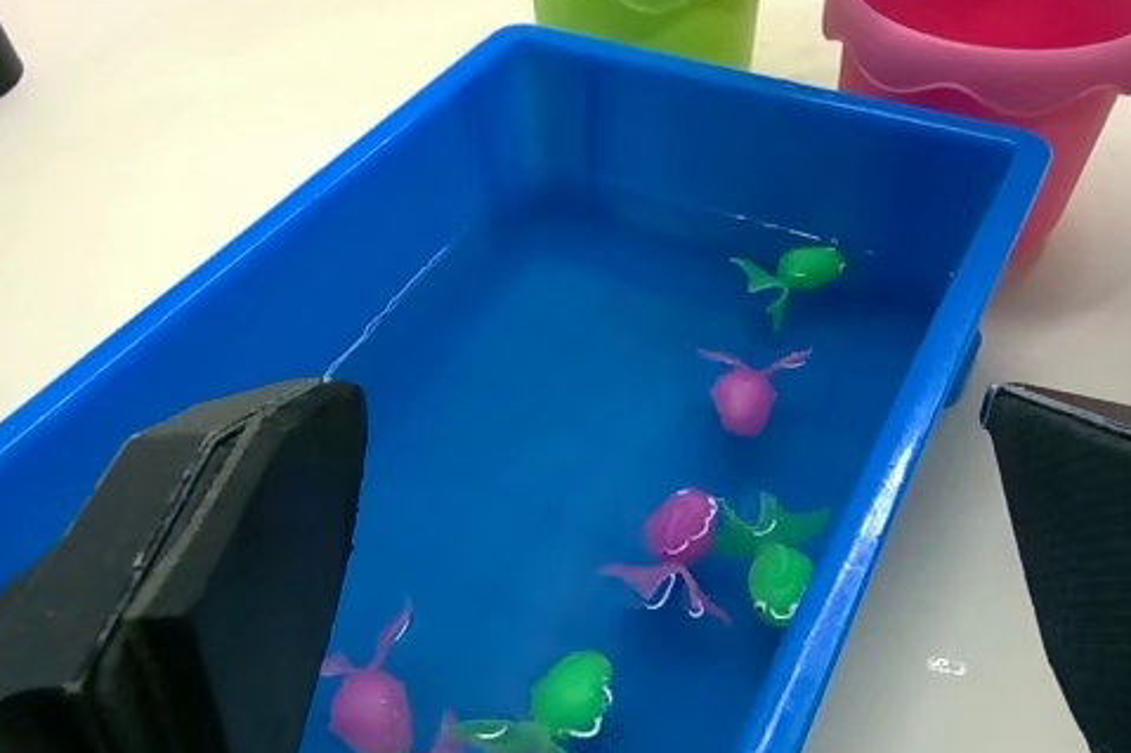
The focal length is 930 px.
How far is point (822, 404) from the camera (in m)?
0.294
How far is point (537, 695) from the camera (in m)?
0.225
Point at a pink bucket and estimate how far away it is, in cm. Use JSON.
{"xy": [1014, 22], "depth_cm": 37.9}
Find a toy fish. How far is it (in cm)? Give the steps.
Location: (808, 267)
Edge pixels: (758, 292), (832, 245)
Apparent size = sqrt((832 - 758)**2 + (292 - 245)**2) = 88 px
True size ~ 3.0 cm
Distance from the camera = focal length * true size / apparent size = 930 * 3.0 / 88 = 31.7 cm
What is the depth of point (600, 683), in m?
0.223
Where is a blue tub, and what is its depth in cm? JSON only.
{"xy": [506, 263], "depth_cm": 35.6}
